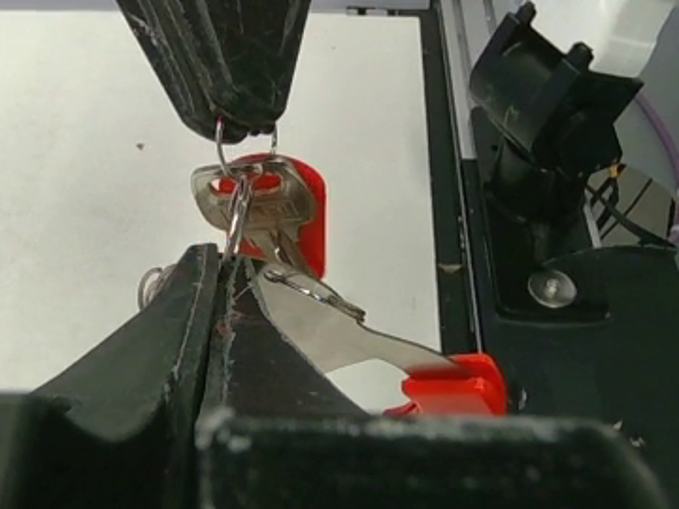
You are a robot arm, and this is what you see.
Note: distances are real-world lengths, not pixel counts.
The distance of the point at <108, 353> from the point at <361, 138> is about 528 mm.
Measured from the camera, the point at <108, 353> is 91 mm away.
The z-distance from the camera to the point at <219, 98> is 126 mm.
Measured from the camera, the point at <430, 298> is 511 mm away.
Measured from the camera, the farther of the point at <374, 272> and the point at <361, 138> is the point at <361, 138>.
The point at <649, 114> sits 629 mm from the camera.
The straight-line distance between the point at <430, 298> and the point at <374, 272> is 42 mm.
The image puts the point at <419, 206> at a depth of 564 mm.
